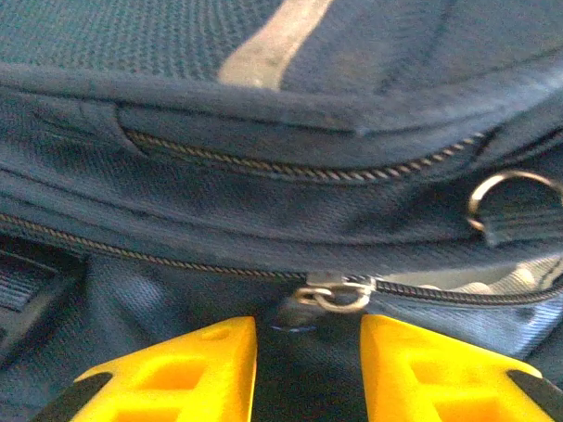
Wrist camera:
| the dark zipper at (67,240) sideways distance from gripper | Left 56 millimeters. |
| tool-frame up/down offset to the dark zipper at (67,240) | Up 27 millimeters. |
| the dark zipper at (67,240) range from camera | 84 millimeters. |
